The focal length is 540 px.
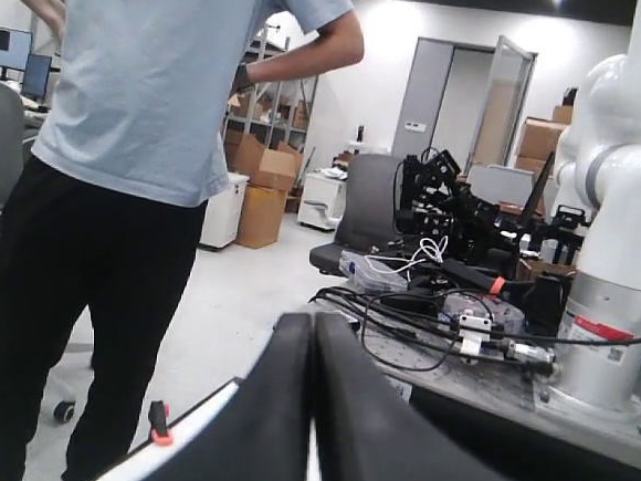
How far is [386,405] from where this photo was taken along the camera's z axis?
0.272ft

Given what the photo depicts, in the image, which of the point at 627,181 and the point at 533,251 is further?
the point at 533,251

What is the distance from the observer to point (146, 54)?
880mm

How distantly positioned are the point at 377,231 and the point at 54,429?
66.65 inches

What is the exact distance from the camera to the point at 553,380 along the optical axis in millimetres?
675

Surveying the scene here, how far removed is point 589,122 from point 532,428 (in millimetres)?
381

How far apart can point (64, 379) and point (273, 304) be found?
133.1 cm

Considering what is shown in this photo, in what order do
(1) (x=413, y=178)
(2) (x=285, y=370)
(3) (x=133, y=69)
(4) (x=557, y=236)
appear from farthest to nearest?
(4) (x=557, y=236), (1) (x=413, y=178), (3) (x=133, y=69), (2) (x=285, y=370)

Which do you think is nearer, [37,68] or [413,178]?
[413,178]

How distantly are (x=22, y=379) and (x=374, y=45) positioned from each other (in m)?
6.019

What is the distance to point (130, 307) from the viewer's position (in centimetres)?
103.2

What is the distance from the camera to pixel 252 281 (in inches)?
130.75

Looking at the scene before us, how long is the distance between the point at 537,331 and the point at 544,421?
20.7 cm

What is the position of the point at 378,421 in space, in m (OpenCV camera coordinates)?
(0.008, 0.025, 0.078)

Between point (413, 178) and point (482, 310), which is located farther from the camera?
point (413, 178)

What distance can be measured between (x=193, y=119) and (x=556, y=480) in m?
0.750

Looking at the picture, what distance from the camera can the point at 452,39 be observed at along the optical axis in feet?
19.850

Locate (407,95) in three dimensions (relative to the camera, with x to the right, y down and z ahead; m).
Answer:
(0.998, -1.668, 6.222)

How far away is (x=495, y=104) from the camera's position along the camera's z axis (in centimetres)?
536.2

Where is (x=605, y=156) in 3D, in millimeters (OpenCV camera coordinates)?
(336, -100, 654)

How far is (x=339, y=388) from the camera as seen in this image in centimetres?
8.8

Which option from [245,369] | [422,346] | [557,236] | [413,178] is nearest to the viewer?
[422,346]

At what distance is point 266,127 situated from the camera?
18.597 ft
